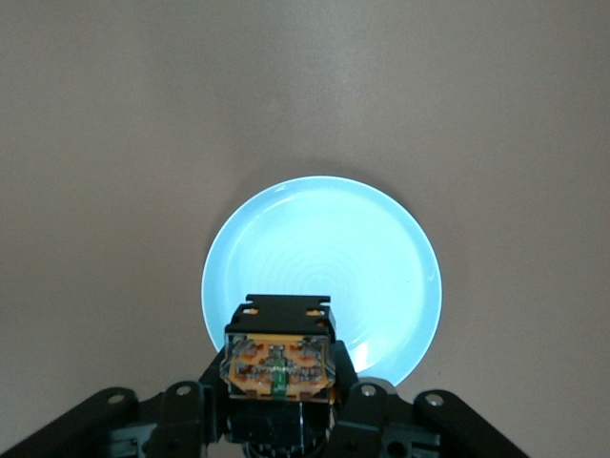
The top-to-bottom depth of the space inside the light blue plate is 15mm.
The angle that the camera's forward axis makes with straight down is 6 degrees.
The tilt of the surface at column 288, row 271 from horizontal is 1 degree.
